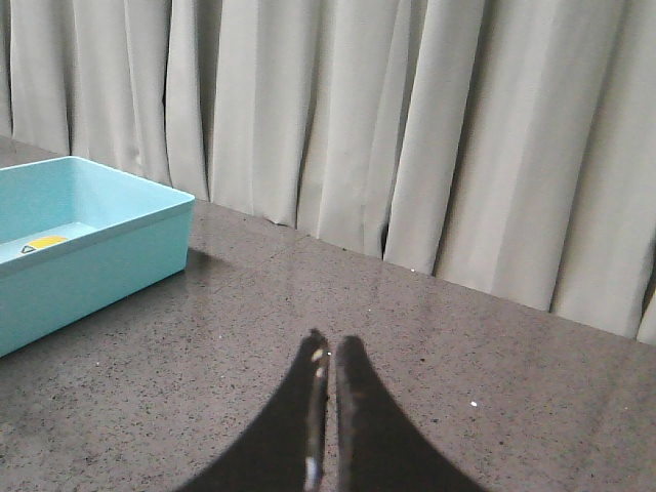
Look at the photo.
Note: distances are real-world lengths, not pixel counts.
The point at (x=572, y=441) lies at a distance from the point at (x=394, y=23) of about 51.9 centimeters.
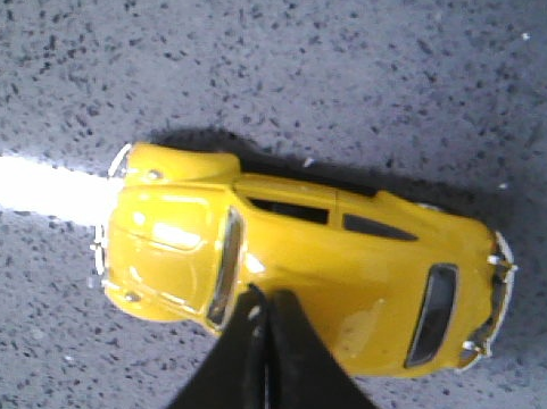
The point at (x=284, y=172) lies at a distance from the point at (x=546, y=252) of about 8.0 centimeters.
